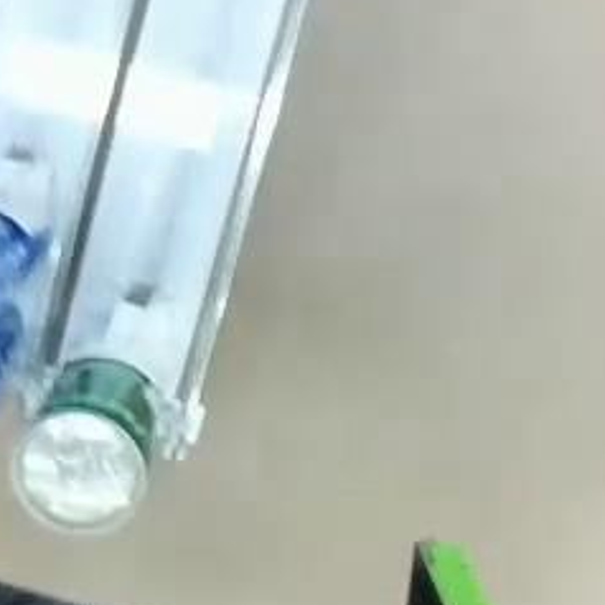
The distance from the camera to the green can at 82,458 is 34.5 cm.
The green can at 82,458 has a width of 4.6 cm.
